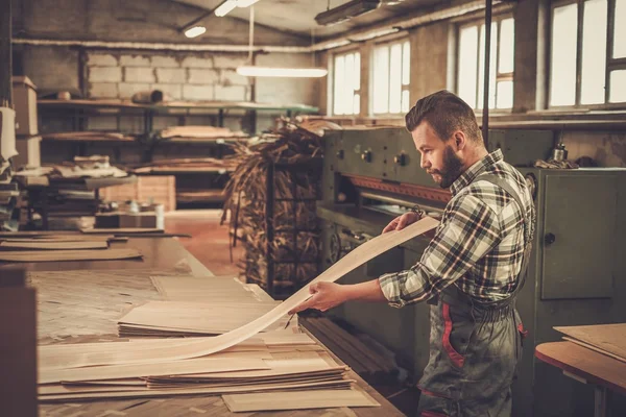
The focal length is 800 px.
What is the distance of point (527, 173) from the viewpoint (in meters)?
3.37

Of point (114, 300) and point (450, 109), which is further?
point (114, 300)

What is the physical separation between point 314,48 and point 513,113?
6.06 meters

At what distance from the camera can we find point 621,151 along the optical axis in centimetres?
609

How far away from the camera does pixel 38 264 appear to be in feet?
11.9

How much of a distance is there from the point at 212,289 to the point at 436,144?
3.71 feet

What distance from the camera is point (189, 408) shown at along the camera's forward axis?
1734 millimetres

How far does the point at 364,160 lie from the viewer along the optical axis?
16.6ft

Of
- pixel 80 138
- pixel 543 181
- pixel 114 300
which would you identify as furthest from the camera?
pixel 80 138

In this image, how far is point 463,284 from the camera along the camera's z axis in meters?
2.14

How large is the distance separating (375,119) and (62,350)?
9.62 meters

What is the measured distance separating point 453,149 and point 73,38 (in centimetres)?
1161

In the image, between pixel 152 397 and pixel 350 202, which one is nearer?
pixel 152 397

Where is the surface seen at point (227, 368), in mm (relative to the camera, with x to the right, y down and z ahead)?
(-203, 383, 1905)

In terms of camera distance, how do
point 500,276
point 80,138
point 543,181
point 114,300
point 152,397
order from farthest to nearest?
point 80,138 → point 543,181 → point 114,300 → point 500,276 → point 152,397

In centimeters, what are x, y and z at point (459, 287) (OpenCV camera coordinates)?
(40, 21, 216)

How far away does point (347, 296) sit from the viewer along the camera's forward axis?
2.04 m

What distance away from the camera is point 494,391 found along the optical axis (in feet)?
7.42

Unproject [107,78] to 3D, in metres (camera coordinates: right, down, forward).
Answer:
(-3.34, -2.12, 12.98)

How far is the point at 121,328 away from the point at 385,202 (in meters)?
3.41

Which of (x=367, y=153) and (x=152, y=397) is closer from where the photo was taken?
(x=152, y=397)

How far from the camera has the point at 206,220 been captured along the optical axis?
12.1m

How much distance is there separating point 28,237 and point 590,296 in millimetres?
3005
